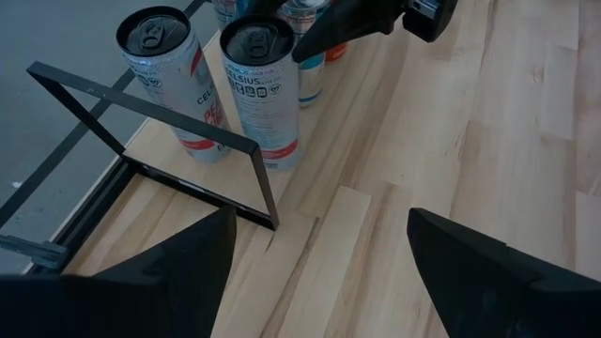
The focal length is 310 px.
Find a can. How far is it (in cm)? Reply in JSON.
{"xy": [257, 37], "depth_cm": 22.3}
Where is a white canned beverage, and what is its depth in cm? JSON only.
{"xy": [157, 40], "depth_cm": 21.9}
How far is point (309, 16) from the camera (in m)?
0.272
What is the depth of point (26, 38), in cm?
176.2
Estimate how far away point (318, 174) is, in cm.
39.0
